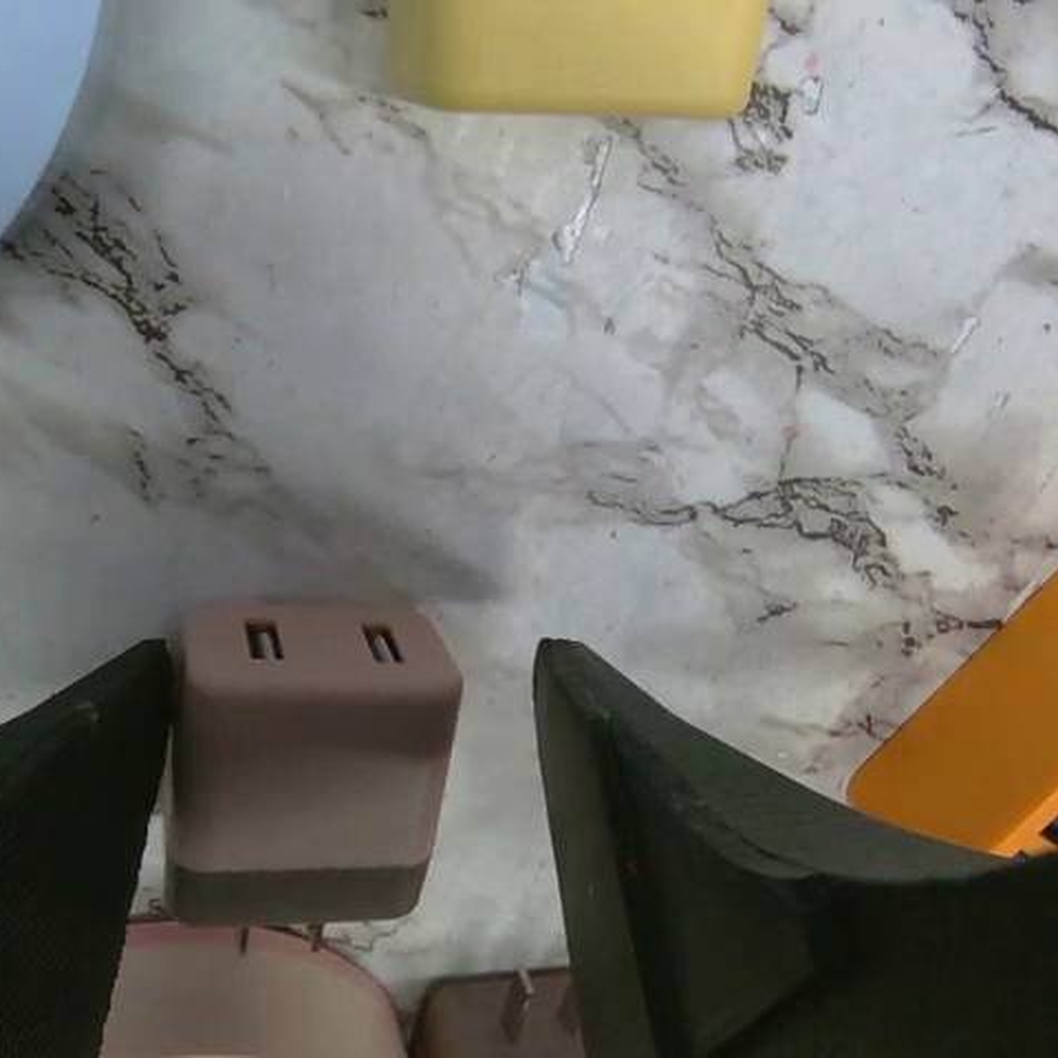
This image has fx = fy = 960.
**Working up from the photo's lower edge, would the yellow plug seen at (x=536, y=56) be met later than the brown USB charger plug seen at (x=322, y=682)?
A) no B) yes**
B

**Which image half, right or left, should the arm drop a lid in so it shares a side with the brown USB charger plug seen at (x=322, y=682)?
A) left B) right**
A

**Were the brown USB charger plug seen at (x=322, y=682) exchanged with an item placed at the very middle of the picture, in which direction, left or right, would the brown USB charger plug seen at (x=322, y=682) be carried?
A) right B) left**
A

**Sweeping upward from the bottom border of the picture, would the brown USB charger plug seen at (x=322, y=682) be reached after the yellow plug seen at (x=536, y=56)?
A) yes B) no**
B

